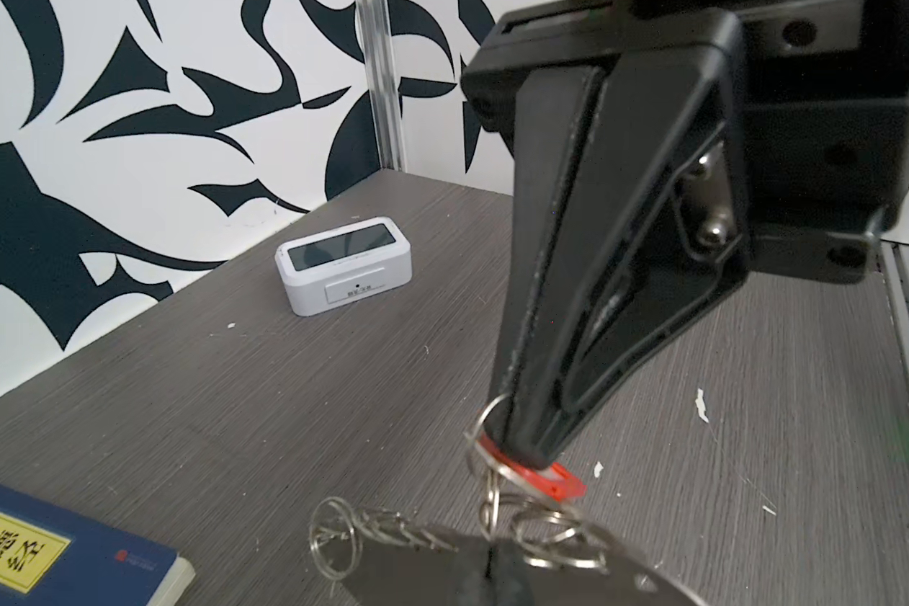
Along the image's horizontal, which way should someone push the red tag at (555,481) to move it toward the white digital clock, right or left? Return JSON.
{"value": "left"}
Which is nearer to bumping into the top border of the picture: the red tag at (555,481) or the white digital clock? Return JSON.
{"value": "the white digital clock"}
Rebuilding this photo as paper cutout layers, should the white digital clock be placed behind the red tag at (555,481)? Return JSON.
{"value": "yes"}
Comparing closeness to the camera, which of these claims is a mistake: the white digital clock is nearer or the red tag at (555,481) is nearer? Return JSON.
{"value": "the white digital clock is nearer"}
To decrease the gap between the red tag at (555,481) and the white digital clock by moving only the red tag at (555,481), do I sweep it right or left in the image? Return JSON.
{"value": "left"}
